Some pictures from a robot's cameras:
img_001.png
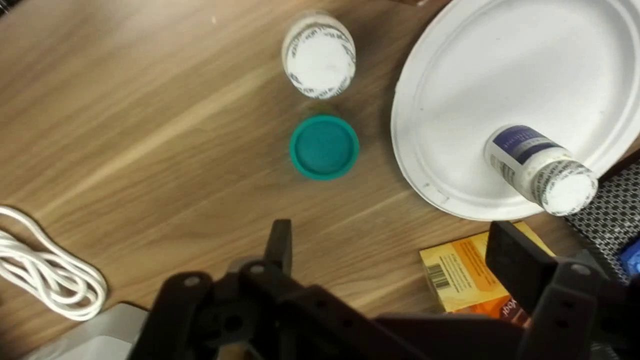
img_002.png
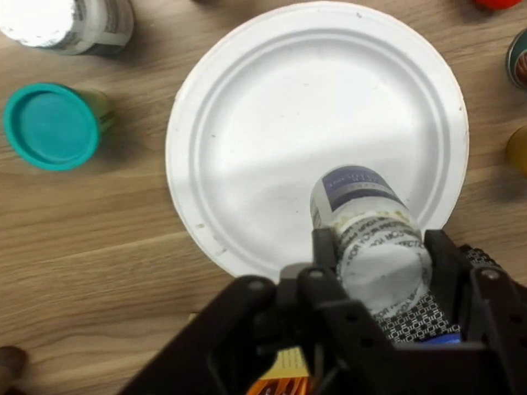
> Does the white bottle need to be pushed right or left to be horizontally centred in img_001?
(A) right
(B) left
B
